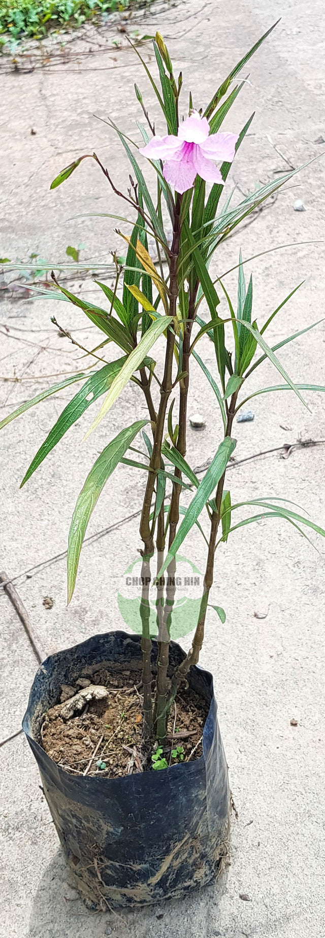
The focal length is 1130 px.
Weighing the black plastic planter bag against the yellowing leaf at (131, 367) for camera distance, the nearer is the yellowing leaf.
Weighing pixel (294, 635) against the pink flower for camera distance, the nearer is the pink flower.
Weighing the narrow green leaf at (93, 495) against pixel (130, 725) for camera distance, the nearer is the narrow green leaf at (93, 495).
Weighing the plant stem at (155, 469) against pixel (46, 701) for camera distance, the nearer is the plant stem at (155, 469).
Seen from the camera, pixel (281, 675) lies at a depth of 116.7 centimetres.
